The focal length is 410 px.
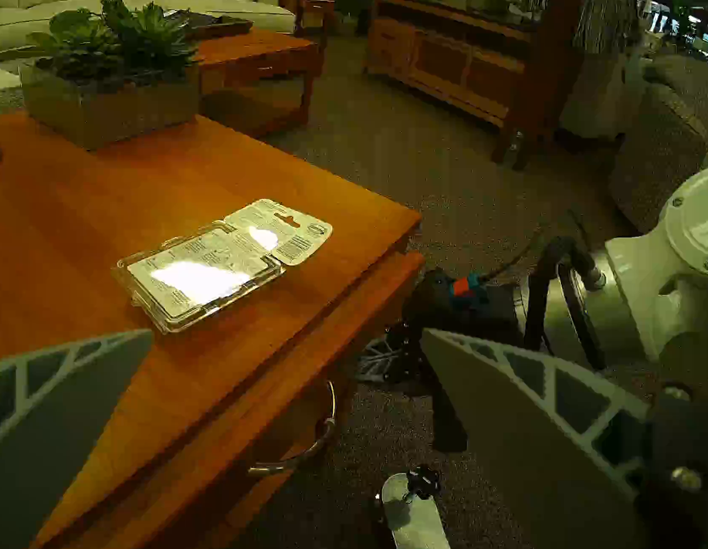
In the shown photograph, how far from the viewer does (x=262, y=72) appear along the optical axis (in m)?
1.69

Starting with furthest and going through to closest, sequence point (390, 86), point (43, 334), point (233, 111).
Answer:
point (390, 86) → point (233, 111) → point (43, 334)

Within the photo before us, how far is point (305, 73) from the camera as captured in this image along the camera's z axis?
2.10m

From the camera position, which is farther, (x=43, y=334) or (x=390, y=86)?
(x=390, y=86)

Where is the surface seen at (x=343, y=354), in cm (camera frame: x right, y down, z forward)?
(-0.6, 6.8, 35.0)

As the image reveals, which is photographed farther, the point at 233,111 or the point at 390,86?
the point at 390,86

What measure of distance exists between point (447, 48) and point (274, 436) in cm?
293.0

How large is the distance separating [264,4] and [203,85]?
5.442 ft

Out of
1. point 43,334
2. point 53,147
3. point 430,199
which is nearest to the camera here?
point 43,334

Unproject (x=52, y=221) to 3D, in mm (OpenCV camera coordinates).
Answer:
(-299, -47, 357)

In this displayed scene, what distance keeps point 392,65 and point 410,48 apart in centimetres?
22.0

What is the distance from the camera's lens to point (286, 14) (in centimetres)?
241.9

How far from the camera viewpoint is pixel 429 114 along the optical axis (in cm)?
277.4

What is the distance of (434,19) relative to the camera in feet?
8.75

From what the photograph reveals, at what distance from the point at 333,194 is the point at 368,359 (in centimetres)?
21.8

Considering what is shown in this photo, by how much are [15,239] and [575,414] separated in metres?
0.44

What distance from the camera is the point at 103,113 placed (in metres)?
0.46

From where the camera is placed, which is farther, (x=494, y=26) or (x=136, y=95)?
(x=494, y=26)

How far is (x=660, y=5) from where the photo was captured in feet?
11.91

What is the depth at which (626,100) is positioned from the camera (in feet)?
8.50

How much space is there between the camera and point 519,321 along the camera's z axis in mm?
274

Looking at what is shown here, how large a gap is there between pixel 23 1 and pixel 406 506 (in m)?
3.07

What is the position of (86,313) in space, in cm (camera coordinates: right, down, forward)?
(-20.5, 3.5, 29.1)
